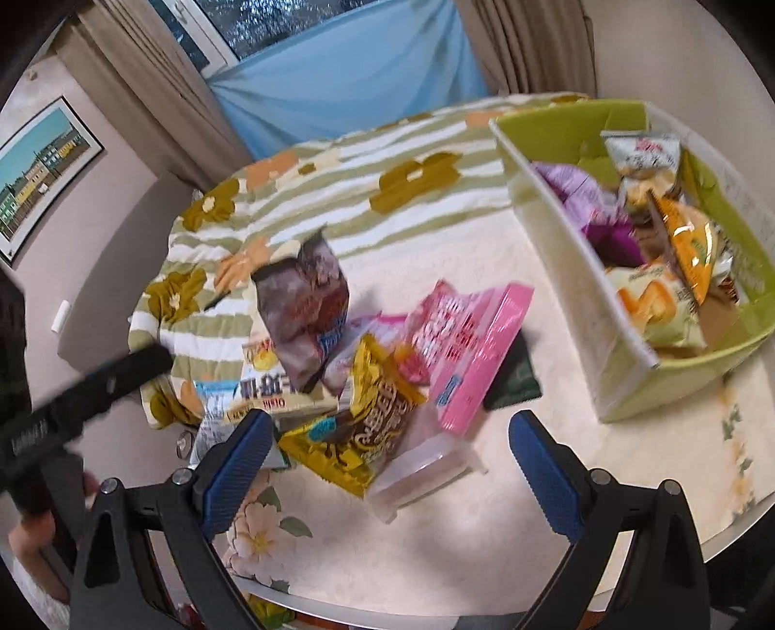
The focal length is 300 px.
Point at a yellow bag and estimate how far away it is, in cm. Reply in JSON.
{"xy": [368, 427], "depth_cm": 20.1}
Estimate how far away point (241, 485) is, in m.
0.08
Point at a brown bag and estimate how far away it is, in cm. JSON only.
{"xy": [303, 315], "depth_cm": 23.3}
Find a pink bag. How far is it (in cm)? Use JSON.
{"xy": [470, 339], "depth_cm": 20.8}
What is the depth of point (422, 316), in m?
0.22
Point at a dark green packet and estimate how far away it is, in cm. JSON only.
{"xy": [514, 378], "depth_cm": 22.7}
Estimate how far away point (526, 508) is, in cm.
17.5
